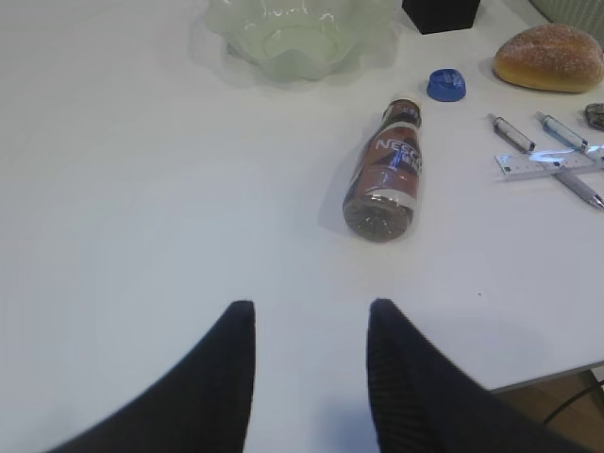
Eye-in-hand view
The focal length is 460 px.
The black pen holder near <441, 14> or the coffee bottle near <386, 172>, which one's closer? the coffee bottle
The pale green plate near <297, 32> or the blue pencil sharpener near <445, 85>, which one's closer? the blue pencil sharpener
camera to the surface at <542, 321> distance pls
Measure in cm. about 36 centimeters
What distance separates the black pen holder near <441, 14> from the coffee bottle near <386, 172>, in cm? about 32 centimeters
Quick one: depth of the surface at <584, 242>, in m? about 0.41 meters
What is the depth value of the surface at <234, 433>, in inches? about 4 inches
